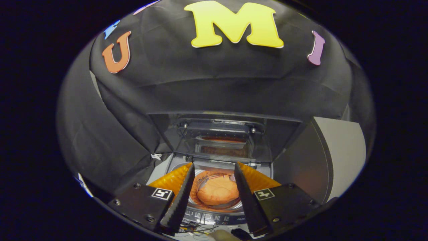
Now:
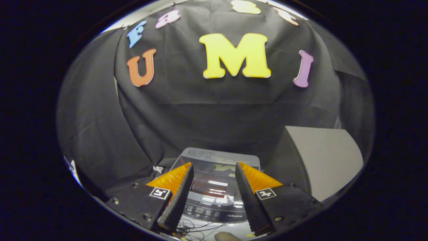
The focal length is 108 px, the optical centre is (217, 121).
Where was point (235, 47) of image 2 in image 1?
[235, 12]
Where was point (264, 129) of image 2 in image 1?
[271, 107]
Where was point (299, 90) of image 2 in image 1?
[312, 67]
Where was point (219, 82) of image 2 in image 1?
[215, 52]
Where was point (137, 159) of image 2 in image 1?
[133, 151]
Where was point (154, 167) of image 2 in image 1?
[152, 155]
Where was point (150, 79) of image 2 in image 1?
[127, 61]
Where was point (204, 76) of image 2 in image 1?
[193, 45]
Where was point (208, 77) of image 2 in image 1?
[198, 46]
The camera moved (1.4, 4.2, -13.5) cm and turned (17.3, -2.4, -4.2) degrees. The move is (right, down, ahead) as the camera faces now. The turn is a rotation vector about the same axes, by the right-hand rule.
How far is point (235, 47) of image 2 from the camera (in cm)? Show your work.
Same point in image 1: (235, 12)
Lens distortion: too large to triangulate
Depth ≈ 42.0 cm
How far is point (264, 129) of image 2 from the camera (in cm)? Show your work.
Same point in image 1: (271, 107)
Lens distortion: too large to triangulate
Depth ≈ 69.9 cm
